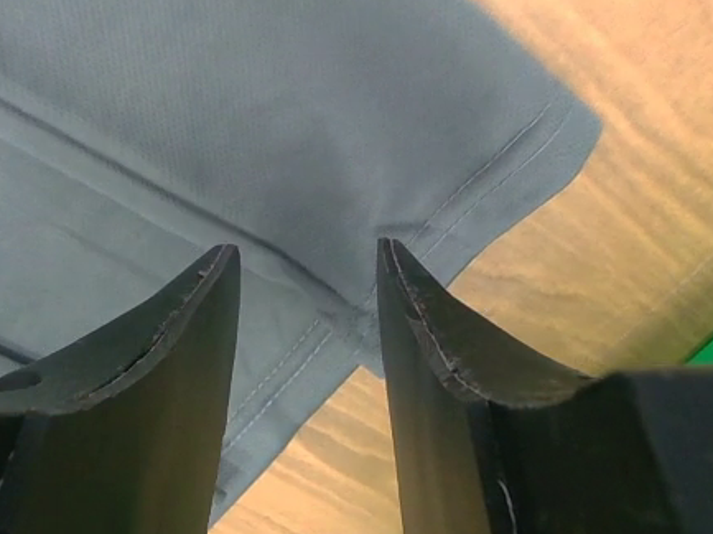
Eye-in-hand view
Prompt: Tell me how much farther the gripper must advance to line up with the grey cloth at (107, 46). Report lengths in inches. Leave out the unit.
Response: 1.8

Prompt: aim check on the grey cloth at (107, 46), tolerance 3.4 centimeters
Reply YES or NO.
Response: NO

